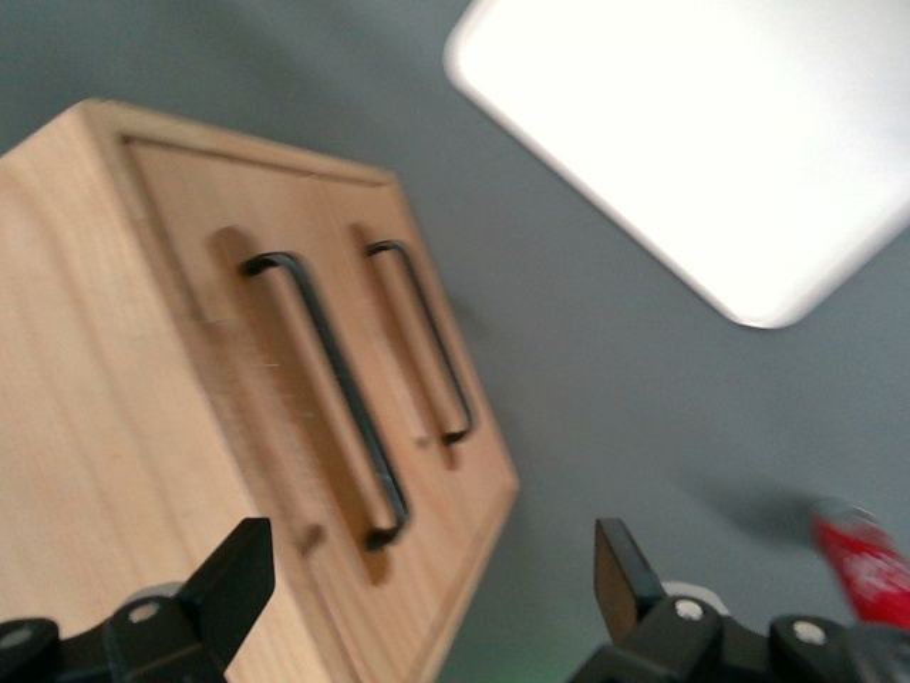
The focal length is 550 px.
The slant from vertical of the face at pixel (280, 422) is 0°.
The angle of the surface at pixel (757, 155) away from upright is 89°.
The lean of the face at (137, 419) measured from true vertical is 89°.
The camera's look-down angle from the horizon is 68°.
